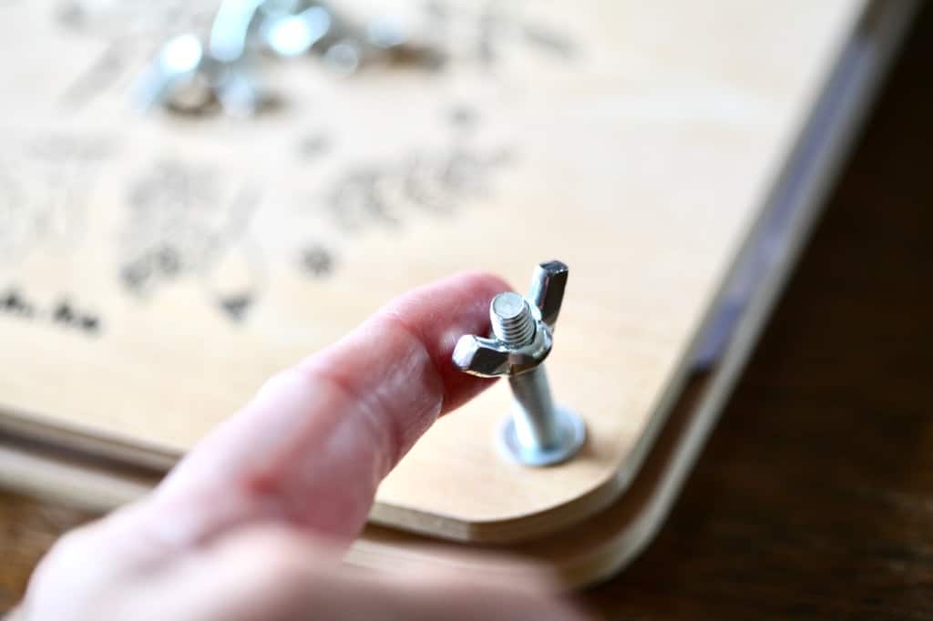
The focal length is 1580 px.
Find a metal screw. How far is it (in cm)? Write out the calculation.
Location: (527, 370)
Edges: (536, 269), (539, 464)
Span in the image = √((539 − 536)² + (464 − 269)²) = 195 px
Physical span ≈ 2.7 cm
Distance from the camera = focal length × physical span ÷ span in the image = 1580 × 2.7 ÷ 195 = 21.9 cm
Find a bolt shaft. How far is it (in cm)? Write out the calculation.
Location: (528, 381)
Edges: (506, 294), (543, 449)
Span in the image = √((543 − 506)² + (449 − 294)²) = 159 px
Physical span ≈ 2.3 cm
Distance from the camera = focal length × physical span ÷ span in the image = 1580 × 2.3 ÷ 159 = 22.9 cm
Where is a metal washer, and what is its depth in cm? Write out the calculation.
Location: (544, 454)
Edges: (499, 451), (585, 432)
Span in the image = √((585 − 499)² + (451 − 432)²) = 88 px
Physical span ≈ 1.4 cm
Distance from the camera = focal length × physical span ÷ span in the image = 1580 × 1.4 ÷ 88 = 25.1 cm
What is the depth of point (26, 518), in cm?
28.0
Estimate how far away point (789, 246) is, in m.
0.281
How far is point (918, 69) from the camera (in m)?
0.323
